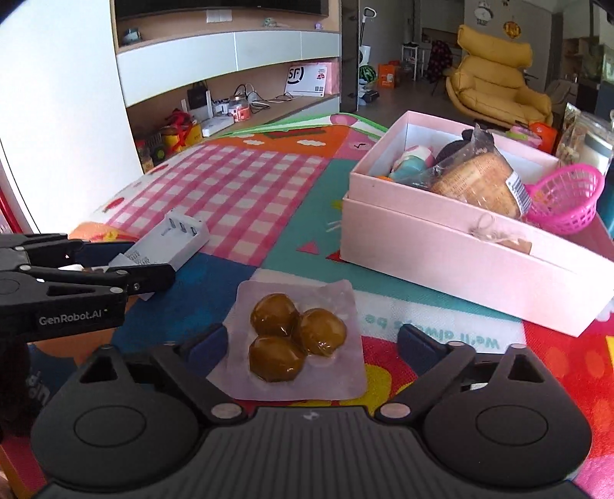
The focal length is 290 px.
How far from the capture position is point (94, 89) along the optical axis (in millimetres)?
560

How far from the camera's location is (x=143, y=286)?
0.524 feet

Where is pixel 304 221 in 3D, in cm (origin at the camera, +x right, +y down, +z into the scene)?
(-0.6, -3.2, 24.2)

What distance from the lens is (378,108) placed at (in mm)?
2514

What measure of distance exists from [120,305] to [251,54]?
4.617 ft

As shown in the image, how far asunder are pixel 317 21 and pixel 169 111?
137.2 centimetres

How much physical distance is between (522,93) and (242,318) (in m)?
2.35

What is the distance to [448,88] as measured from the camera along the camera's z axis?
1430 mm

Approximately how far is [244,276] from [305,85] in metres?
2.07

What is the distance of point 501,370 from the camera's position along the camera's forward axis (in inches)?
2.52

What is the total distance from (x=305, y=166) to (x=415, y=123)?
0.14 meters

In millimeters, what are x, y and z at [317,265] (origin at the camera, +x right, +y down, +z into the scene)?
(5, 5, 203)

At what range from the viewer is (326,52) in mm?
1626

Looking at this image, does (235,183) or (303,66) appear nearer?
(235,183)

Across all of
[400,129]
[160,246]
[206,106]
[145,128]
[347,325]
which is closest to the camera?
[347,325]

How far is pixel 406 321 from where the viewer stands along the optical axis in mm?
166

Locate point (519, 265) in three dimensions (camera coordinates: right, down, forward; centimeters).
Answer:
(12.3, 0.4, 13.6)

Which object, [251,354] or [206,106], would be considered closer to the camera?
[251,354]

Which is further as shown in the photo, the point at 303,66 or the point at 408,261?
the point at 303,66

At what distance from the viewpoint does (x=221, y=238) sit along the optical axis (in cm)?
22.7

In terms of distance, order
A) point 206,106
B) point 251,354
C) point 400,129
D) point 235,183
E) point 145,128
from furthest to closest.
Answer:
point 206,106, point 145,128, point 235,183, point 400,129, point 251,354

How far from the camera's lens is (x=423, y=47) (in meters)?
4.02

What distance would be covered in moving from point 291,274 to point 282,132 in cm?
29.7
